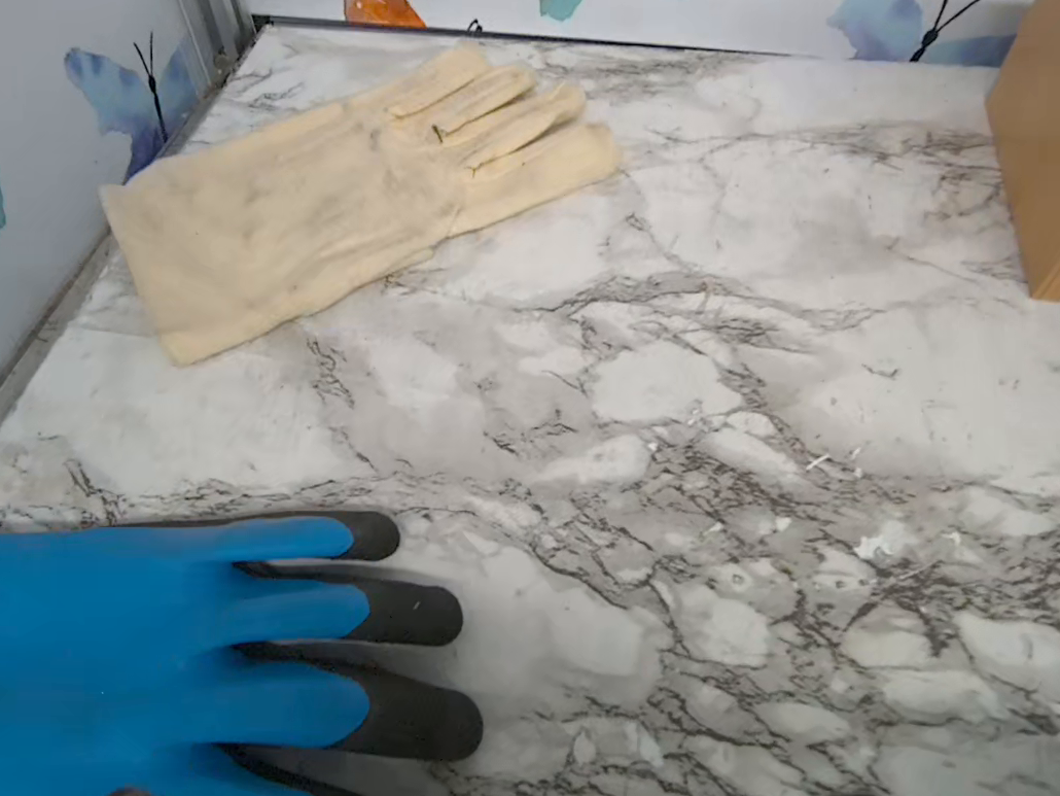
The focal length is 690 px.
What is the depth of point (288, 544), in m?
0.220
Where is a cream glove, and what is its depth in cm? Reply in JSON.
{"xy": [346, 198], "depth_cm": 34.5}
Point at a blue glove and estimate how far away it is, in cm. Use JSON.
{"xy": [46, 658], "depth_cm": 20.3}
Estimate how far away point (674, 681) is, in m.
0.216
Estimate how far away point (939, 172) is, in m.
0.344
